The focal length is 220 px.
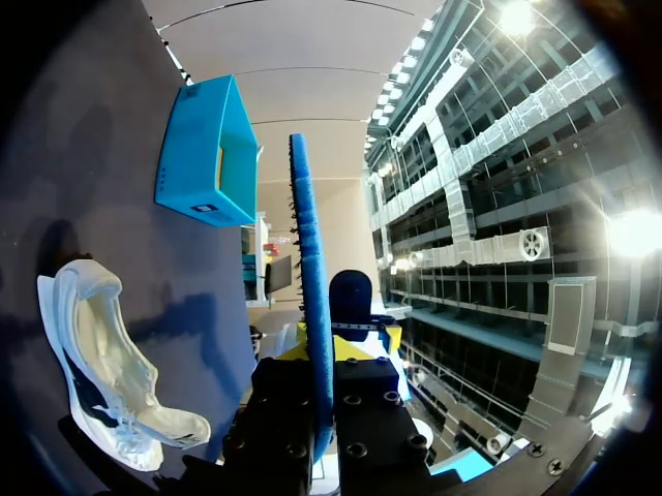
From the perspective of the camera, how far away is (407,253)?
697.4 centimetres

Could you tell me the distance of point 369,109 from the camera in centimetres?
198.8

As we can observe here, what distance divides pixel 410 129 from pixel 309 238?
6.981m

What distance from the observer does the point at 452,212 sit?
4568 millimetres

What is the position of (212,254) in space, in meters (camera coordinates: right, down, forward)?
(-0.364, 0.004, 0.618)

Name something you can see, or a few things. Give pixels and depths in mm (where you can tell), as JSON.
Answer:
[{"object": "shoe", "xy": [99, 357]}, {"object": "insole", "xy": [311, 310], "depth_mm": 74}]

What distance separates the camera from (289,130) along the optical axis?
7.246ft

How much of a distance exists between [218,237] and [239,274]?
0.905 feet

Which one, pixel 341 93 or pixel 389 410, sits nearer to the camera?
pixel 389 410

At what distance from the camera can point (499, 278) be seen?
3902mm

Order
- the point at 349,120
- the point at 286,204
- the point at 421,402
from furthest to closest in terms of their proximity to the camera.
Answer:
the point at 421,402 > the point at 286,204 > the point at 349,120

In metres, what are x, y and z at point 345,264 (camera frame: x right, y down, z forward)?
(0.195, 0.120, 2.464)

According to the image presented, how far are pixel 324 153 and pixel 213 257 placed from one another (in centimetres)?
225.7

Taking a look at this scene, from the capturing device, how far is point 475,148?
3.475m

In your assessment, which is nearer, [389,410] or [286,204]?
[389,410]

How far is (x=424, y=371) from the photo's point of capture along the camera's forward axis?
19.388 ft

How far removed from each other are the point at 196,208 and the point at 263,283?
4.582 feet

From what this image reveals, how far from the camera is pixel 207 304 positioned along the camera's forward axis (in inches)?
21.43
